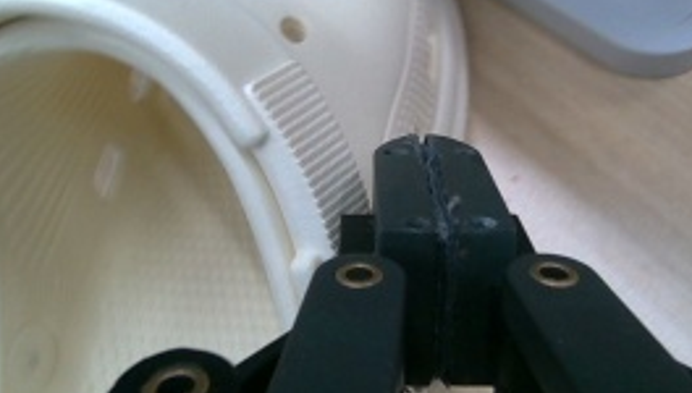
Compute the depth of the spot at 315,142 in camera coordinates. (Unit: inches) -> 3.9 in
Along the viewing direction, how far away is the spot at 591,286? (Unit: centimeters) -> 7.0 cm
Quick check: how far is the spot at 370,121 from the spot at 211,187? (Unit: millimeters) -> 85 mm
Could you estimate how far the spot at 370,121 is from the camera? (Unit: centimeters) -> 13.1 cm
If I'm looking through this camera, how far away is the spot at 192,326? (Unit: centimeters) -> 18.0 cm
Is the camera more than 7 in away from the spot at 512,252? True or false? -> false
